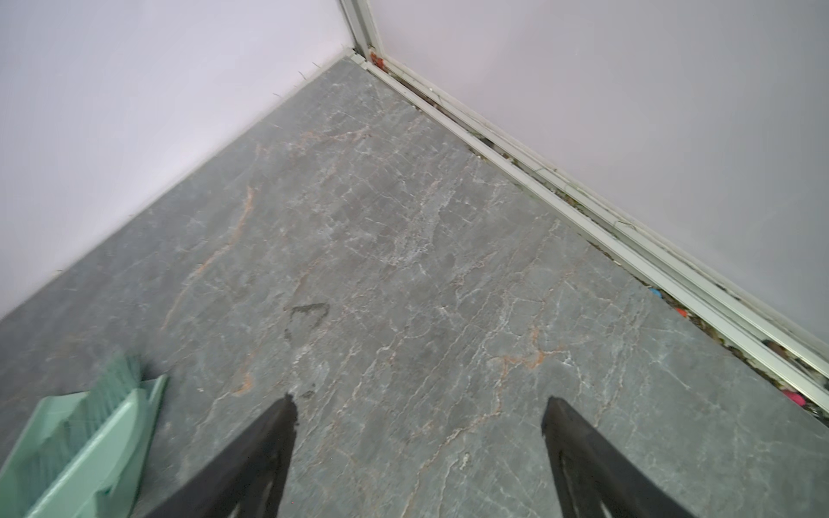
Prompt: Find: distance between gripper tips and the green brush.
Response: The green brush is 351 millimetres away.

